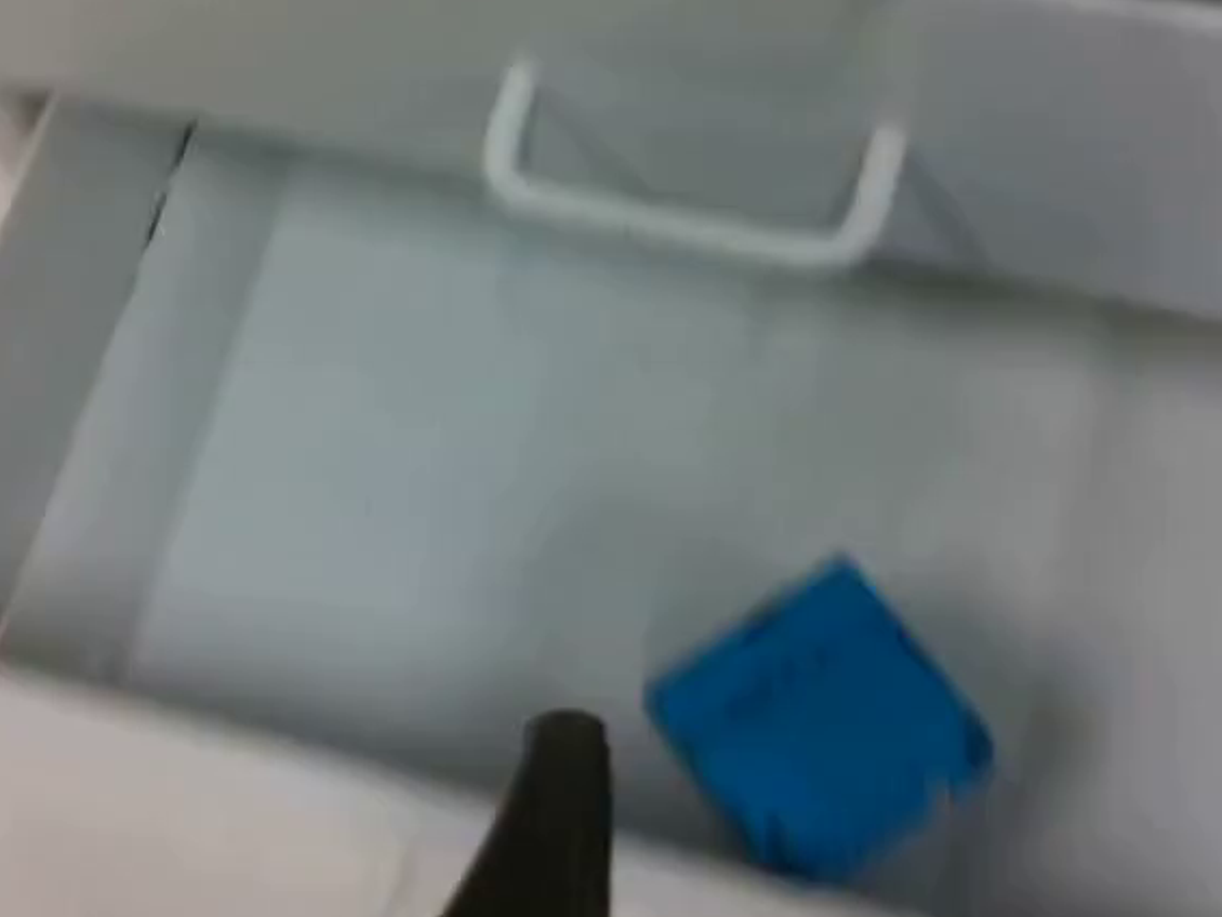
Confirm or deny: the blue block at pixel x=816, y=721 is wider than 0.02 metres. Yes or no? Yes
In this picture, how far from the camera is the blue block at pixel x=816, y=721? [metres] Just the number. 0.255
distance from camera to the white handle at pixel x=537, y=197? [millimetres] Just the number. 243
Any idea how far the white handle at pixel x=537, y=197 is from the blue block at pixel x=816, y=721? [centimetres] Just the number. 11.3
